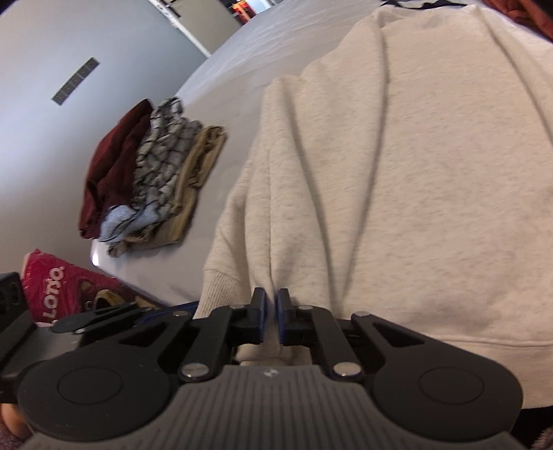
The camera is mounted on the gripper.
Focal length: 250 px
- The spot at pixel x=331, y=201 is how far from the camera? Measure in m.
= 0.219
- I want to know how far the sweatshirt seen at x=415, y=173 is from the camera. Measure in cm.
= 19.3
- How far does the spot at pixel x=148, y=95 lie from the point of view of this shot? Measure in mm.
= 1550
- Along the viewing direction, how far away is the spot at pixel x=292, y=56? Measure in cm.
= 47.3
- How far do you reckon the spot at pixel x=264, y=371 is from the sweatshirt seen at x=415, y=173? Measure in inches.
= 8.0
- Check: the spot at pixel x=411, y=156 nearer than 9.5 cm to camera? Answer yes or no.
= no
